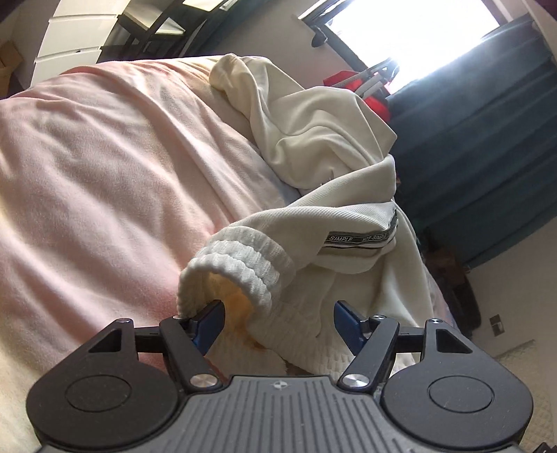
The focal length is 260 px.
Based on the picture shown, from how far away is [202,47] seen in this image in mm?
1374

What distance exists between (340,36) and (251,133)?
5.597 ft

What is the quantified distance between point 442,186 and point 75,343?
1.995 m

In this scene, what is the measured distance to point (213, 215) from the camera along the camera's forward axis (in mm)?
217

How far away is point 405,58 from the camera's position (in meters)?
1.303

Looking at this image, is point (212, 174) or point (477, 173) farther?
point (477, 173)

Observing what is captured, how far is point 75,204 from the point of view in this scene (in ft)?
0.400

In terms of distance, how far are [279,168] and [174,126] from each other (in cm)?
16.5

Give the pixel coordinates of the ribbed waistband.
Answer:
(243, 264)

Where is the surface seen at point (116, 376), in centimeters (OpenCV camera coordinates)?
(-4.5, 3.7, 5.3)

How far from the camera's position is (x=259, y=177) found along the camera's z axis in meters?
0.301

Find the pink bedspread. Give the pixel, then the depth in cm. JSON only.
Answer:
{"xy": [104, 167], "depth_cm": 14.6}

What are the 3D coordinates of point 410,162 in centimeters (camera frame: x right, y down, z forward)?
(88.1, -54.4, 155.2)

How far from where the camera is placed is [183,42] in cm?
113.8

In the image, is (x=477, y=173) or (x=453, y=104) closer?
(x=453, y=104)

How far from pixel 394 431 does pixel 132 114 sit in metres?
0.265

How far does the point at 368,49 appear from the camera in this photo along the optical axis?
1354mm

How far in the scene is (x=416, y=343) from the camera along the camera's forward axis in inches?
3.48

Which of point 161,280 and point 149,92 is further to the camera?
point 149,92
